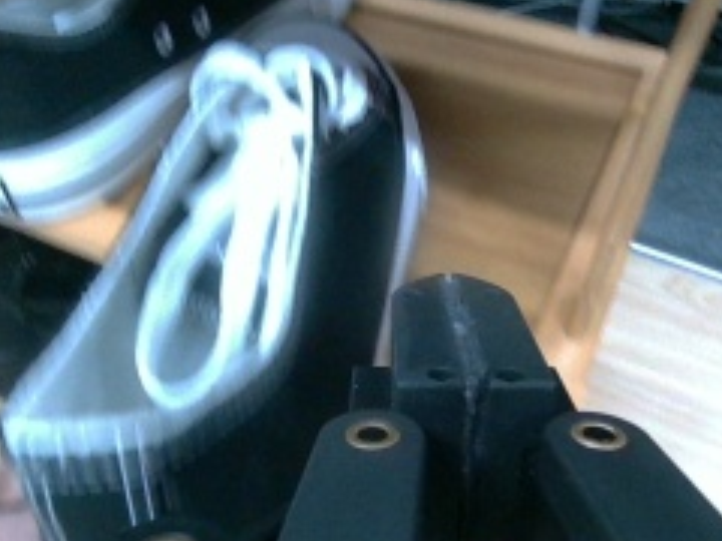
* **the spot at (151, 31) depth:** 25.9 centimetres
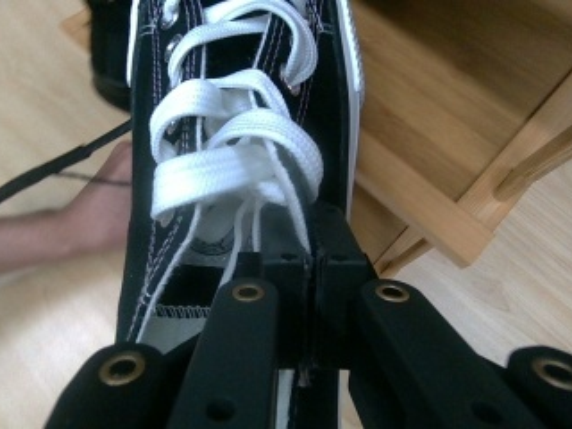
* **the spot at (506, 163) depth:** 19.7 centimetres
